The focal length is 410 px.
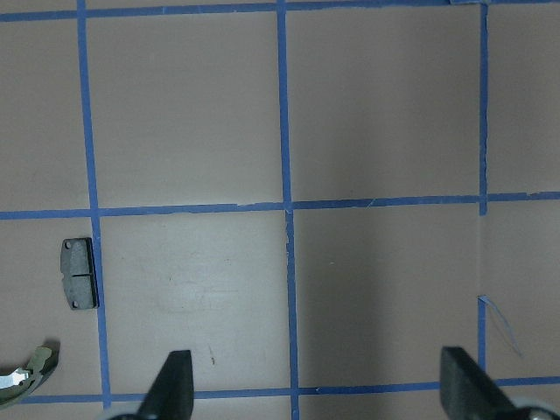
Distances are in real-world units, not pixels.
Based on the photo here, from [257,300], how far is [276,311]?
0.028 m

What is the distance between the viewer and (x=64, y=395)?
51.9 cm

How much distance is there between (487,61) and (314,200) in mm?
269

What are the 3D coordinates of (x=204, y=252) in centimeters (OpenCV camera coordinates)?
(-9.7, 5.1, 50.7)

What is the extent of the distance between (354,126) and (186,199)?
22.5 centimetres

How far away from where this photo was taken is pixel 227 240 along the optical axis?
1.659 feet

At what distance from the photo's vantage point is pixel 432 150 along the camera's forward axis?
49.9cm

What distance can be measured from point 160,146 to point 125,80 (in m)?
0.088

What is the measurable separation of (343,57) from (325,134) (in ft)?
0.309

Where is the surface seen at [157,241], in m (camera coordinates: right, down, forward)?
(-0.156, 0.038, 0.505)

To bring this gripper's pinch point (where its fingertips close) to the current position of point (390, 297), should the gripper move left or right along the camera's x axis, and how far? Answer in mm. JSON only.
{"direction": "right", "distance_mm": 124}

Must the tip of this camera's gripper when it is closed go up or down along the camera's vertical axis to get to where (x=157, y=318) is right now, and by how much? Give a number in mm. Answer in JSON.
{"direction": "down", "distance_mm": 77}

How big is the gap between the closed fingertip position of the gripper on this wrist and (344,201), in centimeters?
35.6

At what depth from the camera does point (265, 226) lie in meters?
0.505

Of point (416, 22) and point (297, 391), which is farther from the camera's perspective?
point (297, 391)

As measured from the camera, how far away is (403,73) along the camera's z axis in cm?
49.2

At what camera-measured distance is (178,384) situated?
4.96 inches

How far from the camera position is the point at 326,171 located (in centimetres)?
50.0

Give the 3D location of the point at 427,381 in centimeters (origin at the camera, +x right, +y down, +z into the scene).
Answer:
(18.7, 21.9, 52.2)

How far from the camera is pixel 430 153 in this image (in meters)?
0.500

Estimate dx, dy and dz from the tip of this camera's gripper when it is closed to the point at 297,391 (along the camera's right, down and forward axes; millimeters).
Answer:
(8, 174, 361)

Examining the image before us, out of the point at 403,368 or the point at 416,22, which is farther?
the point at 403,368

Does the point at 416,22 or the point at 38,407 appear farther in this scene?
the point at 38,407

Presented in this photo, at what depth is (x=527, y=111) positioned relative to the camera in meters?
0.497

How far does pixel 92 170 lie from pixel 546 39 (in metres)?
0.576
